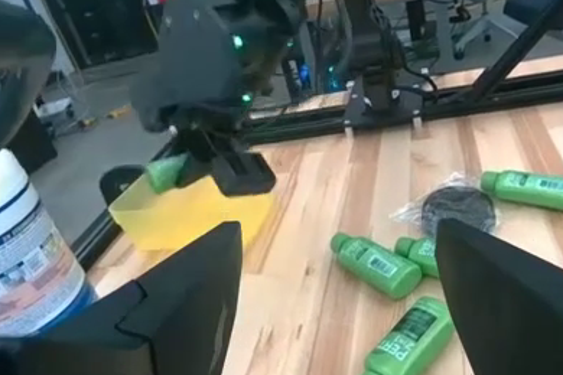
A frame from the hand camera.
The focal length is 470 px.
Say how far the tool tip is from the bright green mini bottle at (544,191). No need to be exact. 0.43 metres in a straight line.
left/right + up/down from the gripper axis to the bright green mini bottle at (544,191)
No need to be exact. Go 0.23 metres right and 0.14 metres down.
